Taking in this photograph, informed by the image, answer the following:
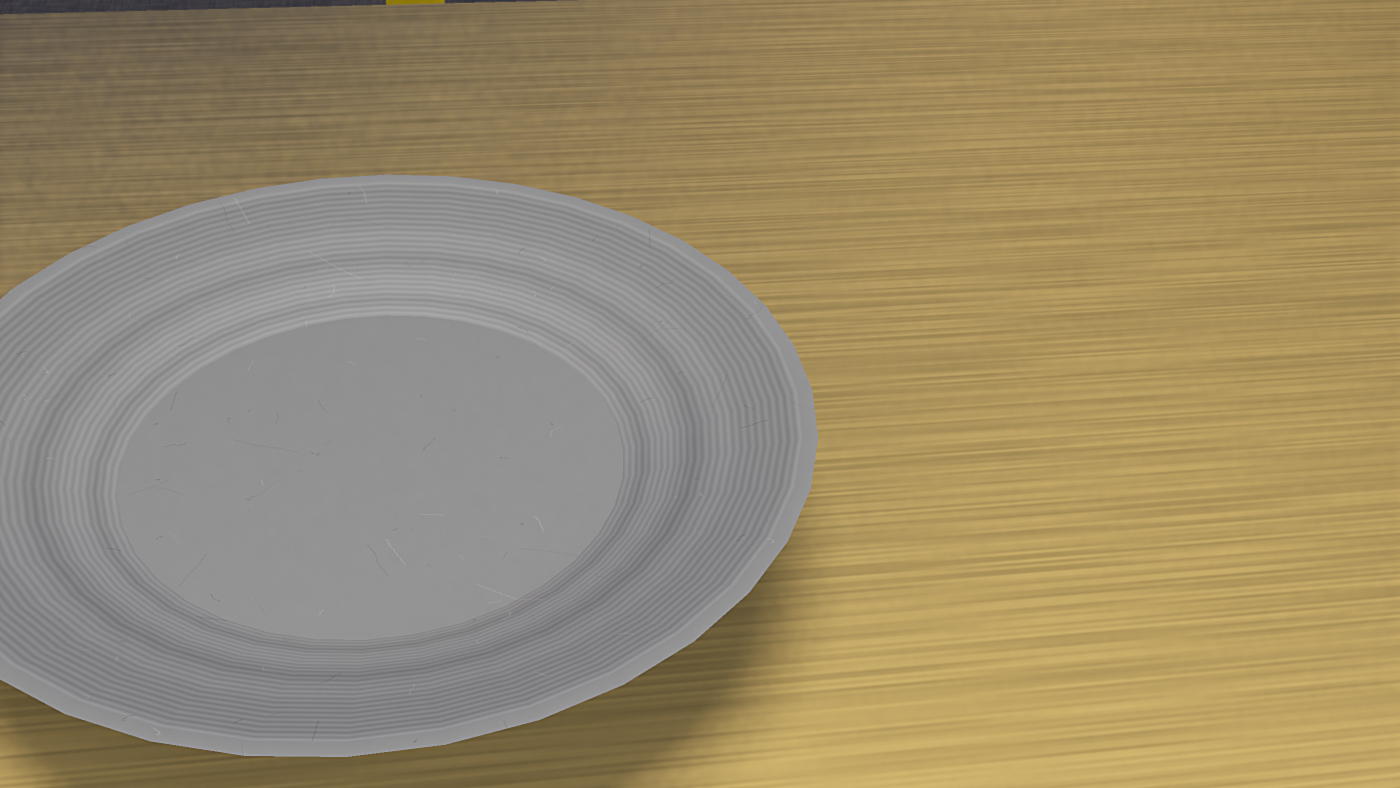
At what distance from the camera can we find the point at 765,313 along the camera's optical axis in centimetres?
36.6

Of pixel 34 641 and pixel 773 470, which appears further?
pixel 773 470

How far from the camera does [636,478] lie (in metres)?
0.340

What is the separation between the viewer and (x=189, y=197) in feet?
1.402

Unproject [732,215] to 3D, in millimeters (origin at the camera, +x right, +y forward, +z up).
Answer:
(8, 432, 47)

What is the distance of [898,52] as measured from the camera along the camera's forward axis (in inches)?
20.15

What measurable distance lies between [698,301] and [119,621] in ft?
0.469

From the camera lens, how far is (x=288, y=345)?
1.223 ft

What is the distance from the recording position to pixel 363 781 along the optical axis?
283mm

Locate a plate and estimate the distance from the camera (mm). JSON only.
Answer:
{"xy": [381, 464], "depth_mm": 342}

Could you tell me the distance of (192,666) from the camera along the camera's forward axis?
286 mm

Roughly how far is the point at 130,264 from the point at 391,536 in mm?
102

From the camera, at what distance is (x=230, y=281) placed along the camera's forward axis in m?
0.380

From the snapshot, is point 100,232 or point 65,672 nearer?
point 65,672

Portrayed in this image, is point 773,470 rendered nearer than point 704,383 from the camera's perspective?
Yes

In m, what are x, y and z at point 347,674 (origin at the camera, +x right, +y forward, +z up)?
(-0.061, 0.288, -0.049)

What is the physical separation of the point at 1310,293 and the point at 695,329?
0.162m

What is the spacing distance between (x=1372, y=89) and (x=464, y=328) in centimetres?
29.9
